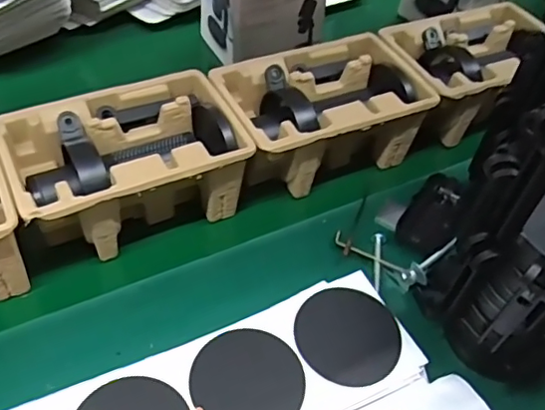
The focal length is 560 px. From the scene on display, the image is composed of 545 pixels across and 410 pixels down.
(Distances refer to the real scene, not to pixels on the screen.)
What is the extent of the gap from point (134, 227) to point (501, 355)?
384mm

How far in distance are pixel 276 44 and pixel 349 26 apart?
28.3 centimetres

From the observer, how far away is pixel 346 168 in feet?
2.282

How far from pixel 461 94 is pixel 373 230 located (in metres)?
0.185

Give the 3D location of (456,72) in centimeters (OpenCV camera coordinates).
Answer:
(21.3, -15.3, 65.7)

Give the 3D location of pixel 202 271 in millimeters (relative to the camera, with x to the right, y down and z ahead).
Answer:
(-71, 68, 567)

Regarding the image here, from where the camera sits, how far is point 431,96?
2.072ft

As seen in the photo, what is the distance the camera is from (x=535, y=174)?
362 mm

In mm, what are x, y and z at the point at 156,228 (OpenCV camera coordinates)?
(-127, 26, 608)

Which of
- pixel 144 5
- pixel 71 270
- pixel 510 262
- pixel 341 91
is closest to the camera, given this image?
pixel 510 262

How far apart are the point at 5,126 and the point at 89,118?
0.079 m

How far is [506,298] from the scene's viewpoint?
44.1cm

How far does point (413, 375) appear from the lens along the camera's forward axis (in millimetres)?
491

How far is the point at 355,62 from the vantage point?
670 mm

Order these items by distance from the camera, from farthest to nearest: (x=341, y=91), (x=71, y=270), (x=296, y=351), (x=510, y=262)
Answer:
(x=341, y=91), (x=71, y=270), (x=296, y=351), (x=510, y=262)

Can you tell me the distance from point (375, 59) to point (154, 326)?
407mm

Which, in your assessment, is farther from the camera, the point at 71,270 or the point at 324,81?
the point at 324,81

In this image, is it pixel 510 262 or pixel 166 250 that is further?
pixel 166 250

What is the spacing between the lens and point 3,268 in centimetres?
49.9

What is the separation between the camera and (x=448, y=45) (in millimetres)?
714

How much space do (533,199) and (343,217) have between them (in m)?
0.267

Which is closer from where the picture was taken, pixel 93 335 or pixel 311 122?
pixel 93 335

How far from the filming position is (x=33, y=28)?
76.9 cm
